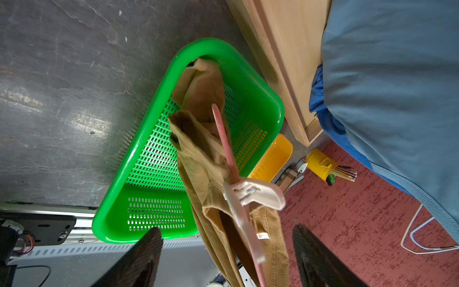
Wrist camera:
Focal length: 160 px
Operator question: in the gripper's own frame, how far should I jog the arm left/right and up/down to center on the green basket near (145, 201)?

19.0 centimetres left, then 19.6 centimetres down

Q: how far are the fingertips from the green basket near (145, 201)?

Roughly 34.7 centimetres

